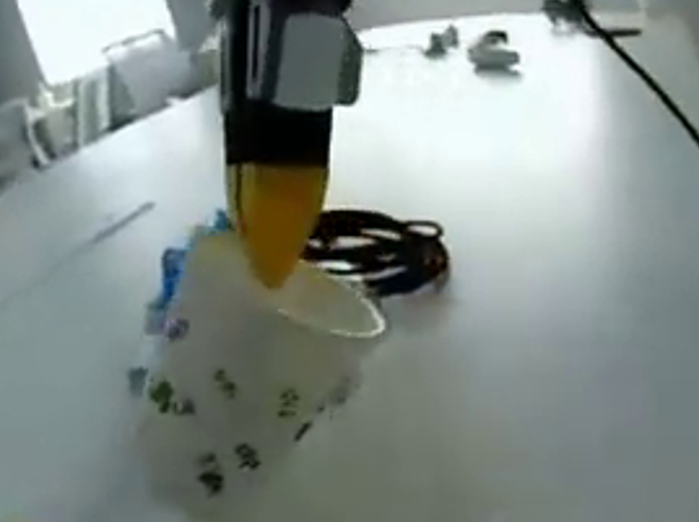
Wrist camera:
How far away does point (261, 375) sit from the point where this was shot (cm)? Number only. 15
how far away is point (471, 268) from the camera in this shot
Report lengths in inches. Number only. 13
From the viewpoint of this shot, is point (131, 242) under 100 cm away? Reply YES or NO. YES.
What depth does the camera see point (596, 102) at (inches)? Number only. 24
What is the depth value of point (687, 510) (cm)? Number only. 16
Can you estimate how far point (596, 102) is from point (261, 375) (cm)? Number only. 62
